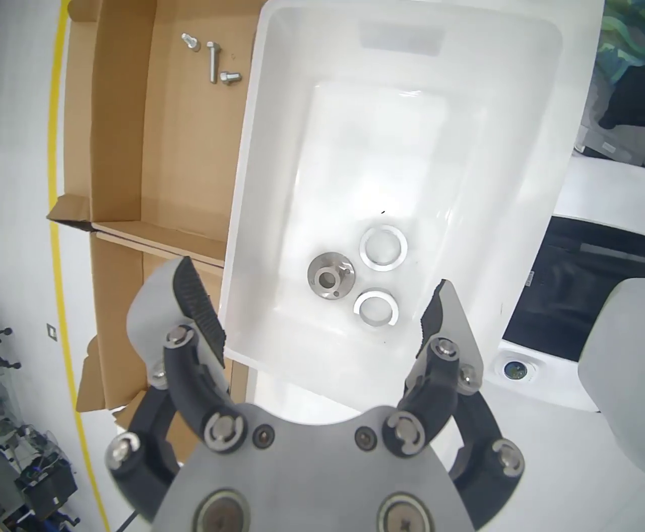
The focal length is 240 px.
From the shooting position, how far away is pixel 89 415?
192.1 cm

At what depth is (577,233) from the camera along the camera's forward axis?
502 millimetres

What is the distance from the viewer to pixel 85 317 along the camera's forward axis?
5.348 feet

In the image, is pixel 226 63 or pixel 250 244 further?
pixel 226 63

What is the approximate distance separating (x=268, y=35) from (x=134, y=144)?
0.261 metres

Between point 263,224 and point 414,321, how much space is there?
0.680ft

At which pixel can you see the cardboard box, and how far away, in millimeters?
[120, 126], 294 millimeters

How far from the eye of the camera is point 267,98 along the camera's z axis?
0.190 m

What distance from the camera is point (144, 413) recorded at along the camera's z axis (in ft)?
0.234

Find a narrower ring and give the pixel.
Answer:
(375, 307)

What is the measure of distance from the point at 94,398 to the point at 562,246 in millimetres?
1042

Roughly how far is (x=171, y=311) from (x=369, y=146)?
0.242m

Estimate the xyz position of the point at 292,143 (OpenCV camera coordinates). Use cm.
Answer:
(-2.4, -13.9, 26.5)

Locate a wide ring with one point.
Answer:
[384, 247]

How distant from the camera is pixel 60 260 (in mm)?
1561

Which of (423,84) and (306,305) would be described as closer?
(423,84)

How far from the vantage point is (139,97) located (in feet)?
0.994

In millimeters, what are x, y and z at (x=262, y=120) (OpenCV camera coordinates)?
(-43, -122, 193)

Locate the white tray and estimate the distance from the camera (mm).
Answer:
(241, 192), 194 mm

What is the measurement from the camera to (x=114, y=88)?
0.274m

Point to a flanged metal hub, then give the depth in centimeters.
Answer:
(330, 275), 27.2 centimeters

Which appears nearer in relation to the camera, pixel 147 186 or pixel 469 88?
pixel 469 88
